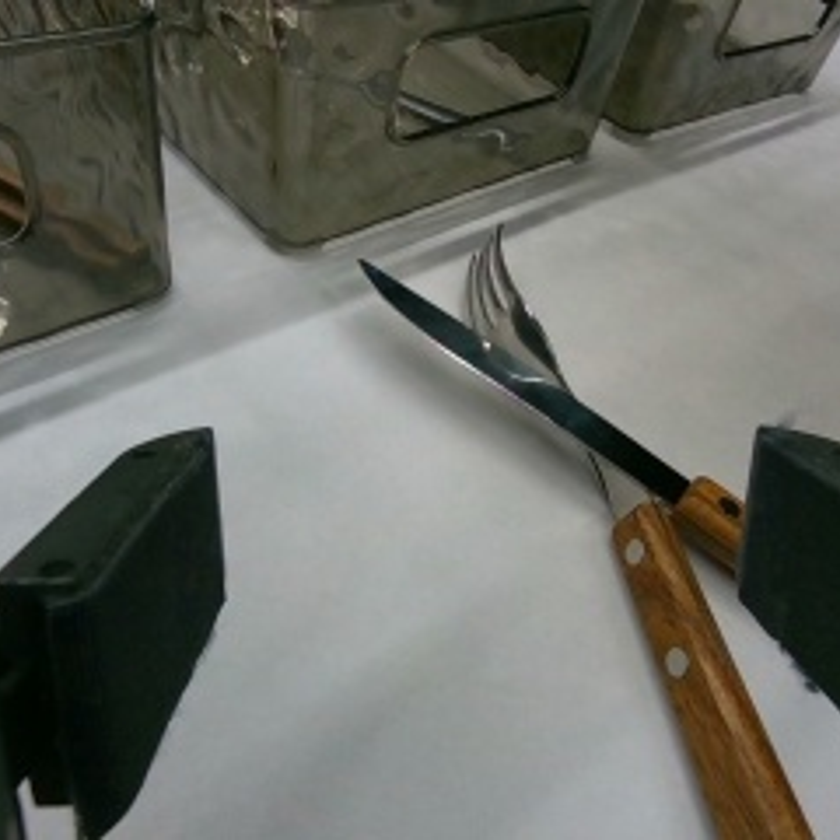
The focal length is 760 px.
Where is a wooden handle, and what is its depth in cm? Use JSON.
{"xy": [747, 785], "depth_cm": 13.7}
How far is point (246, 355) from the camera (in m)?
0.207
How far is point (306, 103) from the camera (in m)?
0.200
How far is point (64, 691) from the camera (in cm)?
6.4
